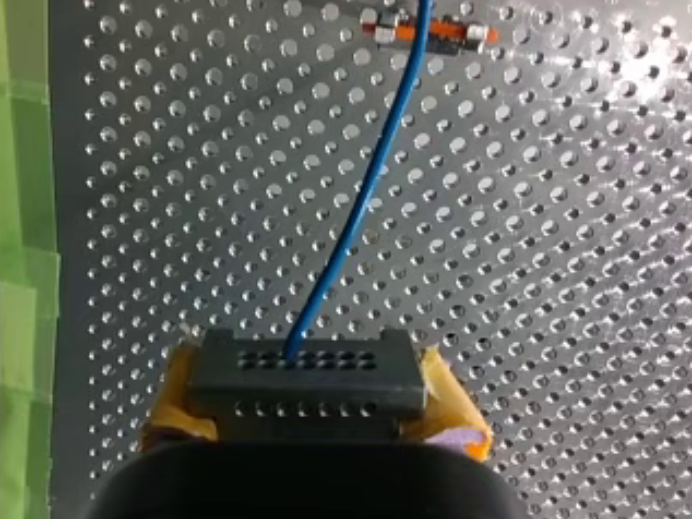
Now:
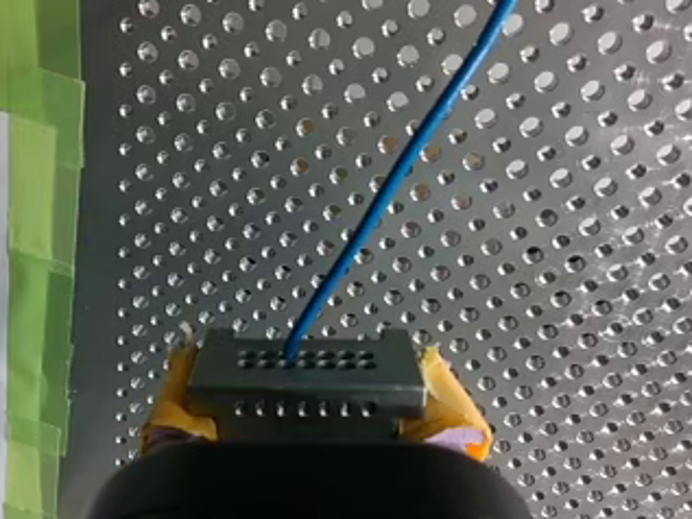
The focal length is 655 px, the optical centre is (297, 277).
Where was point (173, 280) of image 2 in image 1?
[135, 400]
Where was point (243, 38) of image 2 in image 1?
[183, 218]
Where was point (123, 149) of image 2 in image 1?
[91, 301]
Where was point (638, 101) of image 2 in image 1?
[475, 253]
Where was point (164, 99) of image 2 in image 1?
[124, 263]
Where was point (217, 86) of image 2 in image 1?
[165, 252]
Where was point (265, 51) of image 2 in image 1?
[200, 227]
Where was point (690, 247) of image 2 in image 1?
[529, 353]
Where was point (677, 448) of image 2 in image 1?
[548, 506]
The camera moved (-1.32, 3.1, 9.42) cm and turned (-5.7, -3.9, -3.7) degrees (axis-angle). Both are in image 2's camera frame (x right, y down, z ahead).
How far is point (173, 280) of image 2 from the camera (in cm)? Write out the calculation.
Same point in image 1: (135, 400)
Lens distortion: small
Corrected for the turn = (135, 400) rotated by (5.7, 3.9, 3.7) degrees = (178, 323)
Shift in y = 323 - 280 = 43 px
Pixels from centre = 323 - 277 = 46 px
Depth = (focal length × move down - pixels from centre × move ahead) / shift = (655 × 3.1 - 46 × 9.42) / 43 = (2030.5 - 433.32) / 43 = 1597.18 / 43 = 37.1 cm
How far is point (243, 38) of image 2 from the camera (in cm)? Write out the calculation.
Same point in image 1: (183, 218)
Lens distortion: small
Corrected for the turn = (183, 218) rotated by (5.7, 3.9, 3.7) degrees = (233, 146)
Shift in y = 146 - 38 = 108 px
Pixels from centre = 146 - 277 = -131 px
Depth = (focal length × move down - pixels from centre × move ahead) / shift = (655 × 3.1 - (-131) × 9.42) / 108 = (2030.5 - (-1234.02)) / 108 = 3264.52 / 108 = 30.2 cm
